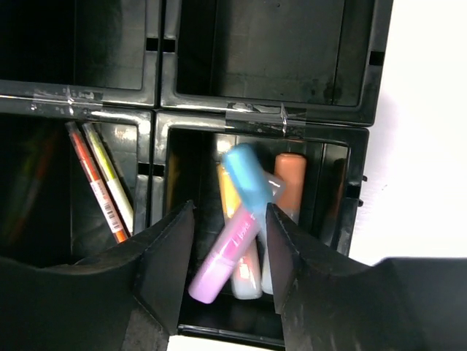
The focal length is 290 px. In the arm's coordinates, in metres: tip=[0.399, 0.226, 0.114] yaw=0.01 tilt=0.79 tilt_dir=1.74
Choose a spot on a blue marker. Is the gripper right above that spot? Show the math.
Blue marker: pixel (250, 187)
Where the gripper would land: (242, 194)
Gap right in the picture ≈ 0.006 m
Gap up in the picture ≈ 0.005 m
Picture right, in the arm's axes = (cos(yaw), sin(yaw)) = (cos(0.01), sin(0.01)) = (1.000, 0.010)
Picture up, in the arm's axes = (-sin(yaw), cos(yaw)) = (-0.010, 1.000)
Move = gap right * picture right + gap up * picture up = 0.006 * (1.000, 0.010) + 0.005 * (-0.010, 1.000) = (0.006, 0.005) m
Target = tip + move = (0.399, 0.226) + (0.006, 0.005) = (0.405, 0.231) m
Length of the move = sqrt(0.006^2 + 0.005^2) = 0.008 m
Lined up (within 0.02 m)? 0.008 < 0.02, so yes
